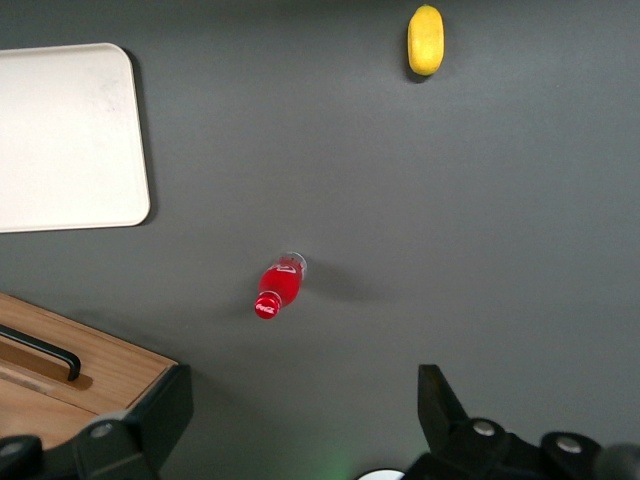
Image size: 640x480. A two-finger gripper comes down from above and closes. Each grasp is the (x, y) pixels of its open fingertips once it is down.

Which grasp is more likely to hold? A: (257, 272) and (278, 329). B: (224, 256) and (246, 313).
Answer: A

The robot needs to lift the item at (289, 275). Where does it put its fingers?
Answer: [[242, 304], [299, 298]]

